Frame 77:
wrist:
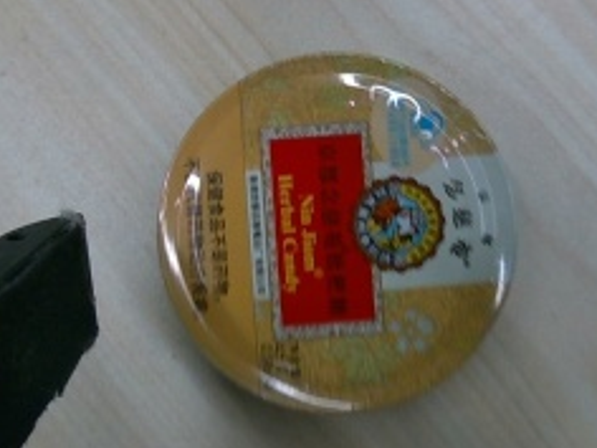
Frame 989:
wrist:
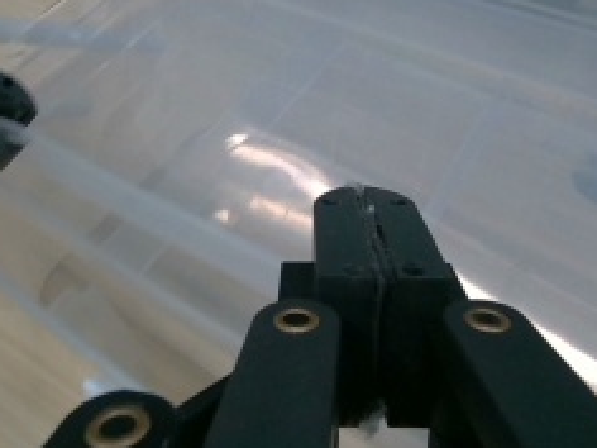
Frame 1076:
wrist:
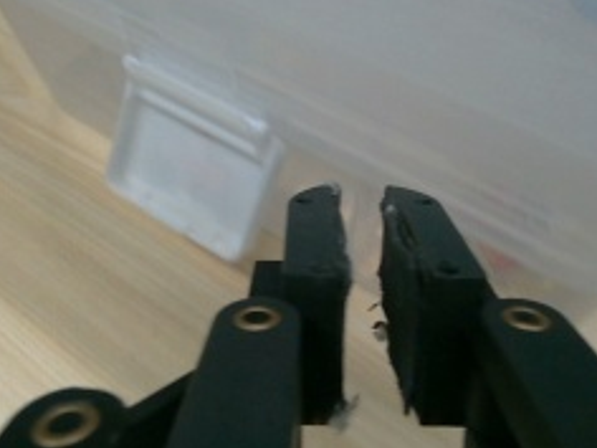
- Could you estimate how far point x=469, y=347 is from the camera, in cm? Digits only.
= 8.2
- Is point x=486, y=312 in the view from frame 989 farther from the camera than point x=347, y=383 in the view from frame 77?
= No.
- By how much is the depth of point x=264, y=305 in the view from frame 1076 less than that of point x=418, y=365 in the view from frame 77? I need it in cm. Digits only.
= 2.5
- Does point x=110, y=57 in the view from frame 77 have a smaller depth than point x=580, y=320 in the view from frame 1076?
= Yes.
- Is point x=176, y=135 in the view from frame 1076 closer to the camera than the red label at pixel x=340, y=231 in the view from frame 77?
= No.
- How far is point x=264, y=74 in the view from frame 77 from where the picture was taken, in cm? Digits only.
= 10.8
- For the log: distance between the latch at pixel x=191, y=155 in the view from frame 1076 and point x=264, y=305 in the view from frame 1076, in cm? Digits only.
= 12.4
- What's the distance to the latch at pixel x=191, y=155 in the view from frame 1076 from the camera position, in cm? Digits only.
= 19.4
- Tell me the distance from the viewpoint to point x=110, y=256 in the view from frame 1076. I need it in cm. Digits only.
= 26.6
